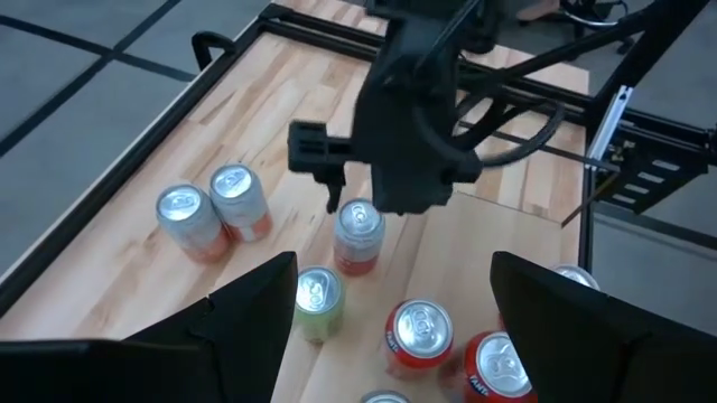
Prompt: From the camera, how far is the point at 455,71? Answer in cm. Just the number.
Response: 21

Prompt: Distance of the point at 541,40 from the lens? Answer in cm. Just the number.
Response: 222

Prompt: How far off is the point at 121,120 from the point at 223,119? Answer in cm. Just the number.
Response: 138

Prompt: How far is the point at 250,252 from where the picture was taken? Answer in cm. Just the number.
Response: 54

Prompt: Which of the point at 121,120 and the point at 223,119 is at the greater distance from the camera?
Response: point at 121,120

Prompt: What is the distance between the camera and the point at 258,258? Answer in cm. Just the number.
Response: 53

